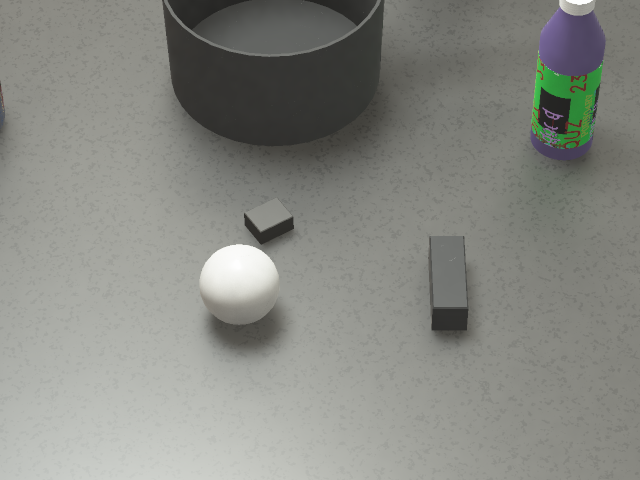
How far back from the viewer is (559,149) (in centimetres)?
192.7

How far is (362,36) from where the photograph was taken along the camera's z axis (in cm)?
189.7

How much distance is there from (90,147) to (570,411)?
0.50 metres

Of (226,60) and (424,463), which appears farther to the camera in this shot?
(226,60)

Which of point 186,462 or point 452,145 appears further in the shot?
point 452,145

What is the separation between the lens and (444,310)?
1.79 metres

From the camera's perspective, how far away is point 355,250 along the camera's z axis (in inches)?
73.58

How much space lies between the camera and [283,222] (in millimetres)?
1869

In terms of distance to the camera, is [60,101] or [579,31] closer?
[579,31]

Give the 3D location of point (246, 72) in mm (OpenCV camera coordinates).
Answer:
(-64, -145, 1880)

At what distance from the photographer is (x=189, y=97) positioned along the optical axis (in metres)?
1.95

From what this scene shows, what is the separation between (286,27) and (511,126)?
0.790 feet

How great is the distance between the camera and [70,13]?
2064 millimetres

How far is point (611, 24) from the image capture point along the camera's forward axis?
80.77 inches

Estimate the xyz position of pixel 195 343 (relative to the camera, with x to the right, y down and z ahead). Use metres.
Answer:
(-0.103, 0.086, 1.803)

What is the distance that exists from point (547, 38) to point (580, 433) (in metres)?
0.34

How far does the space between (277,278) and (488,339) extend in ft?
0.60

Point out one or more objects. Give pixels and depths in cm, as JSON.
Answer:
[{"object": "ball", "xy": [239, 284], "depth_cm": 176.8}]
